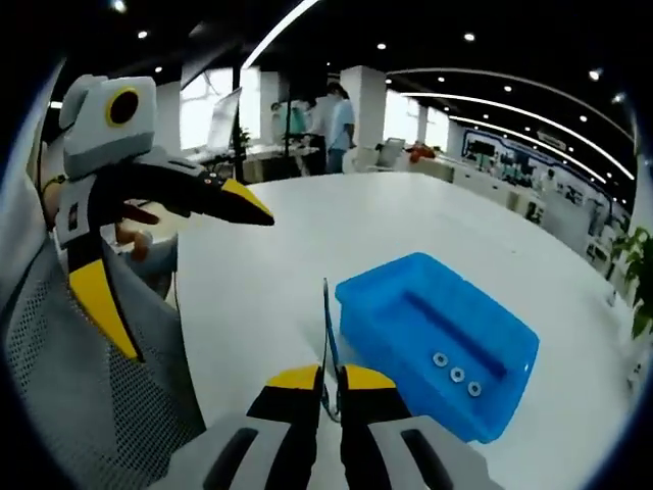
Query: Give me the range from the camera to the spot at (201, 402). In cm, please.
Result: About 12.0 cm.
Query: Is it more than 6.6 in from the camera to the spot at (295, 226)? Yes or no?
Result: yes
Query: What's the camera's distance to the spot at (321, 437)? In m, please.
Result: I'd estimate 0.113 m.
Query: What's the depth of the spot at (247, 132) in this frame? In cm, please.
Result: It's roughly 243.3 cm from the lens.
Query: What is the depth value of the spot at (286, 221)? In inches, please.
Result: The camera is 15.8 in from the spot at (286, 221).
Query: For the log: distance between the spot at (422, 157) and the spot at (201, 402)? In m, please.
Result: roughly 3.129 m
